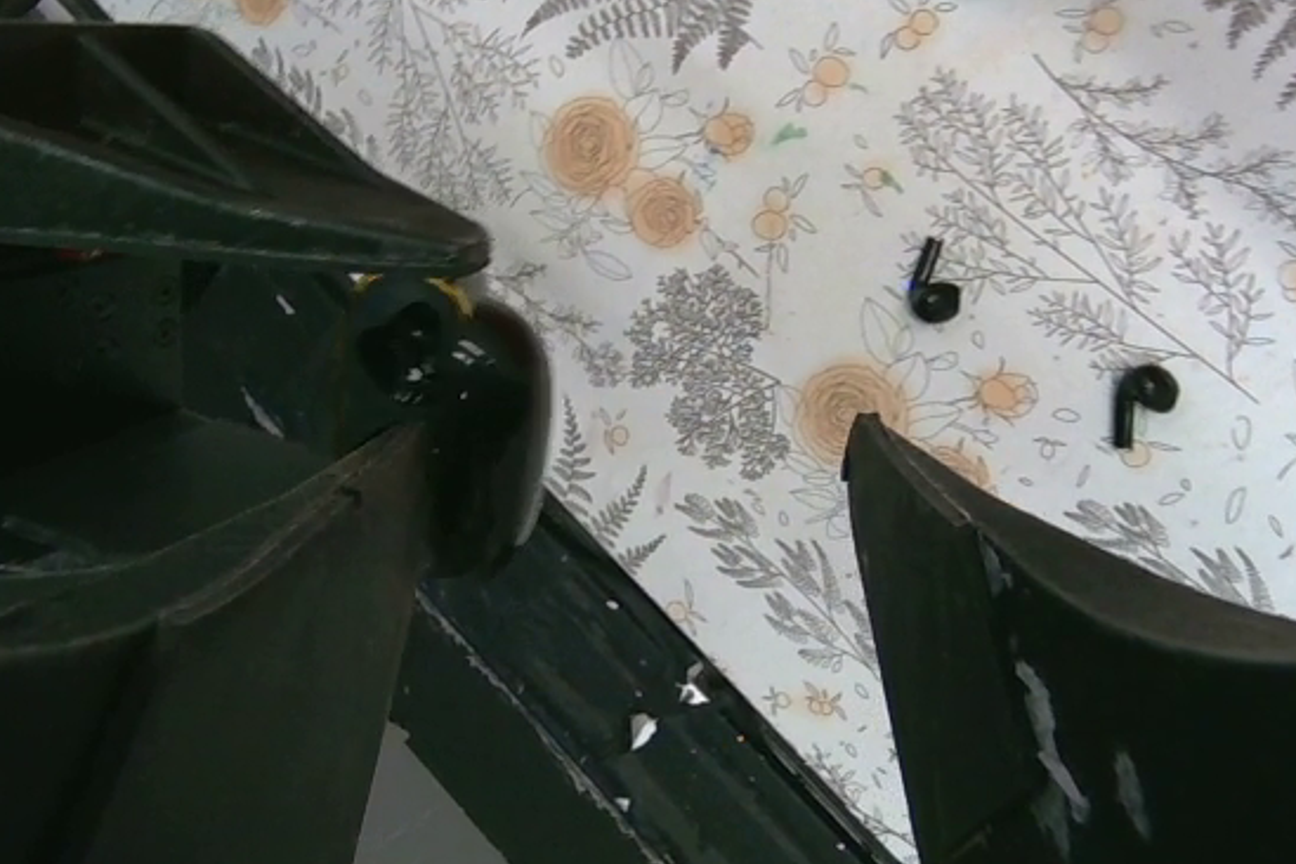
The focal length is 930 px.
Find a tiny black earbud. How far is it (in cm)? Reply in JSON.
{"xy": [1148, 385], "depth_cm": 30.7}
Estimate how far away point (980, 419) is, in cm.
33.3
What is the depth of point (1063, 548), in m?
0.09
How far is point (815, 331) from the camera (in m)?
0.35
